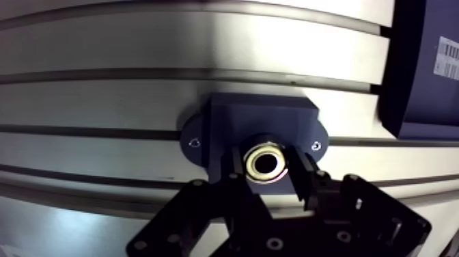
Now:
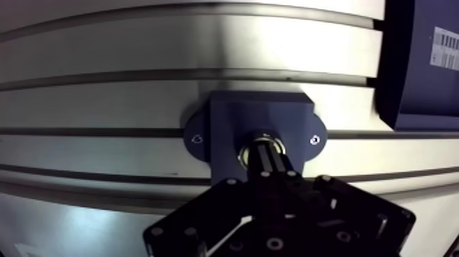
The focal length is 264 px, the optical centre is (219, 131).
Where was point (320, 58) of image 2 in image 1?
[325, 62]
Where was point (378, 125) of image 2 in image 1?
[381, 132]
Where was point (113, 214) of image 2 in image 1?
[104, 218]
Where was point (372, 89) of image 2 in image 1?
[376, 96]
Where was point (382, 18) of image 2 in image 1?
[390, 25]
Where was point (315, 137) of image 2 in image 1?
[316, 144]
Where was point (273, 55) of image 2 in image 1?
[278, 57]
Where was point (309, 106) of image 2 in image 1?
[313, 112]
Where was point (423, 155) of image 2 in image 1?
[421, 163]
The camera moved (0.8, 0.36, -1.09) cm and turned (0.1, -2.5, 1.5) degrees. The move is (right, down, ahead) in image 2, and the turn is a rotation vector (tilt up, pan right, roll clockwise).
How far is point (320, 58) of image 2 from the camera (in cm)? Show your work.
Match in image 1: (325, 62)
Lens distortion: too large to triangulate
Depth by eye ≈ 18.7 cm
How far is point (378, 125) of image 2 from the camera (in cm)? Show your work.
Match in image 1: (381, 132)
Lens distortion: too large to triangulate
Depth by eye ≈ 21.1 cm
